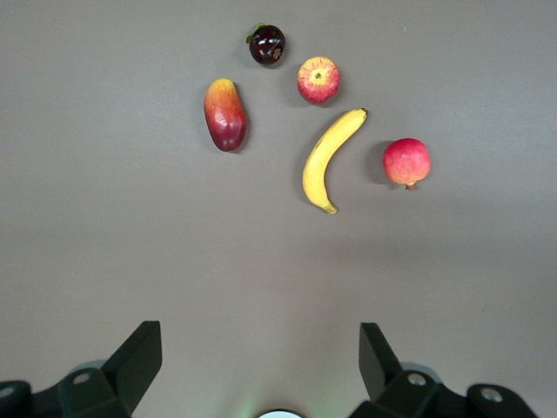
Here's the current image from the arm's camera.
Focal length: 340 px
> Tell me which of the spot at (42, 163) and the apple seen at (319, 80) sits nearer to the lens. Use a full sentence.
Of the spot at (42, 163) and the apple seen at (319, 80), nearest the camera position is the apple seen at (319, 80).
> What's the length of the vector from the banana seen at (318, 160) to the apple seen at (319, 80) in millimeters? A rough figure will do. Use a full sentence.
The distance from the banana seen at (318, 160) to the apple seen at (319, 80) is 130 millimeters.
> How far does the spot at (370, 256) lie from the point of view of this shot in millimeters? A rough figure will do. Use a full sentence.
The camera's distance to the spot at (370, 256) comes out to 647 millimeters.
